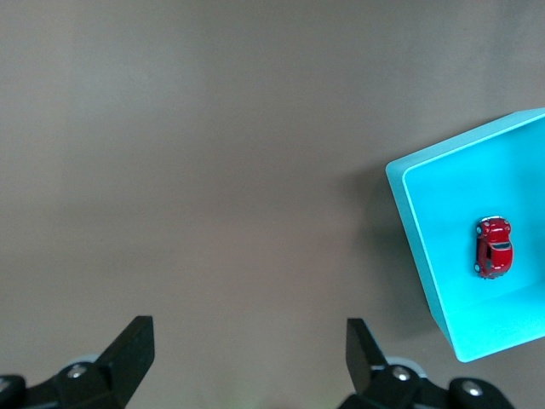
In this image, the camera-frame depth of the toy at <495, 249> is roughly 52.0 cm.
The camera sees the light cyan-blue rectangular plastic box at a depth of 52.0 cm.
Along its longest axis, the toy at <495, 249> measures 10.6 cm.
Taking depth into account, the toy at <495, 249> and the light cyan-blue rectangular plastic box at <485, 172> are 12.3 cm apart.
